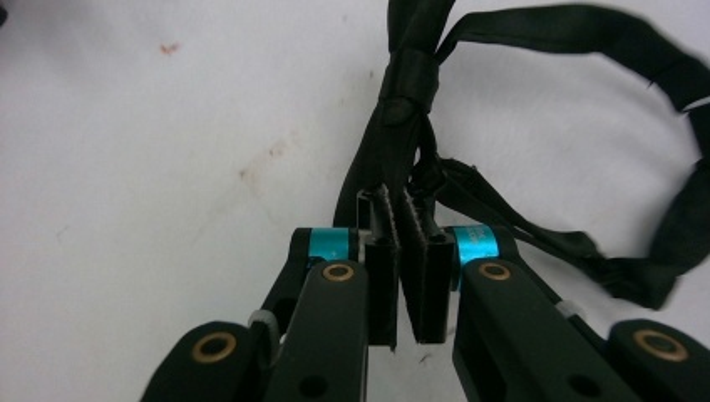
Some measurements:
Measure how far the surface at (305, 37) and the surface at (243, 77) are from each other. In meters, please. They're about 0.036 m apart.
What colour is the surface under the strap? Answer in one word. White
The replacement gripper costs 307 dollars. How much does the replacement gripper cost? The replacement gripper costs 307 dollars.
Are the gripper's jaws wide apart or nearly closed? The gripper's jaws are nearly closed.
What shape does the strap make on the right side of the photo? It makes a rounded loop.
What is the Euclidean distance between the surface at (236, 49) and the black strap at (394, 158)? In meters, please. They're about 0.125 m apart.
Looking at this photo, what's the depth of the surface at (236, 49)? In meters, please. Depth: 0.184 m.
